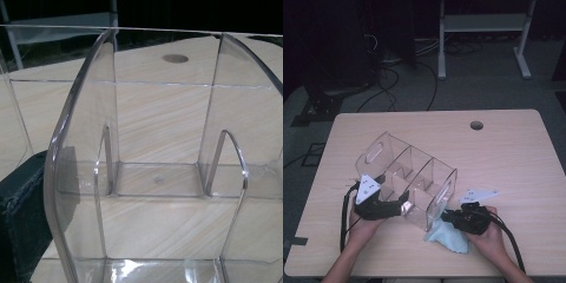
- Which object lies further away from the lens, point <132, 189> or point <133, 241>? Reply in plain English.
- My answer is point <132, 189>.
- Is point <203, 210> out past 0.13 m from the camera?
- Yes
- Does point <160, 216> lie farther from the camera than point <192, 170>?
- No
- If you stretched a string from point <192, 170> straight to point <203, 210>, how long would it be? Reply in plain English.
- That's roughly 0.044 m.
- Where along the depth axis is point <202, 203>, counting from the camera? Reply in plain English.
- Roughly 0.215 m.
- does the camera sit more than 0.3 m from point <191, 202>
- No
